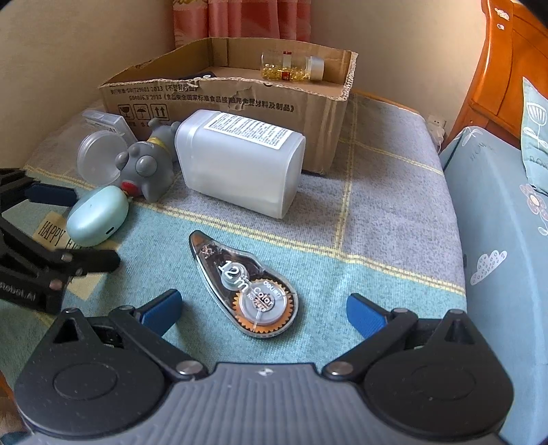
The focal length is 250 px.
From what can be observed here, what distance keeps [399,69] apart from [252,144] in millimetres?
1028

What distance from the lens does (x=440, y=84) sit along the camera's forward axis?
2.383 feet

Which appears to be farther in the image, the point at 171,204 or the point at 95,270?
the point at 171,204

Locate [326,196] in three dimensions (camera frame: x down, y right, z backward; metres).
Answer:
(-0.032, 0.050, -0.206)

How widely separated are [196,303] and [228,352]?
0.04 meters

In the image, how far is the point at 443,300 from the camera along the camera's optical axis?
152 millimetres

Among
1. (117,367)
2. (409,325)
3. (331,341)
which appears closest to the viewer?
(117,367)

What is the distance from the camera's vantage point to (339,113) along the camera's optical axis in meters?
0.17

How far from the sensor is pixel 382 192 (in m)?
0.21

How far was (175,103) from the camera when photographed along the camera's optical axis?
195 millimetres

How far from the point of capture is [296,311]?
0.14 meters

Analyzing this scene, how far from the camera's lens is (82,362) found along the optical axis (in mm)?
48

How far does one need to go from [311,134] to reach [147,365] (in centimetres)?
18.4

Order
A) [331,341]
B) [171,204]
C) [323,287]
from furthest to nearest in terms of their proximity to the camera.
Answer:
[171,204], [323,287], [331,341]

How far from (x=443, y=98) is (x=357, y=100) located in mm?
830

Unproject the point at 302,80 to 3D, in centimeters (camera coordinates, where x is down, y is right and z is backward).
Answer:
(-23.6, 5.6, -33.5)

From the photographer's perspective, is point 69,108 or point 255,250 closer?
point 255,250

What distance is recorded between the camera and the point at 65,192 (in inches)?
7.13

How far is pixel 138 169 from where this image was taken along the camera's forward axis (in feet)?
0.58

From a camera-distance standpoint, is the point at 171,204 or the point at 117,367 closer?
the point at 117,367

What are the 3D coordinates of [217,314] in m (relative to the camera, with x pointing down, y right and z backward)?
(0.048, -0.029, -0.146)

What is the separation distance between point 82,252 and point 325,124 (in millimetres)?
190

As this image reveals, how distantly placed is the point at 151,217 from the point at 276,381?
172 mm
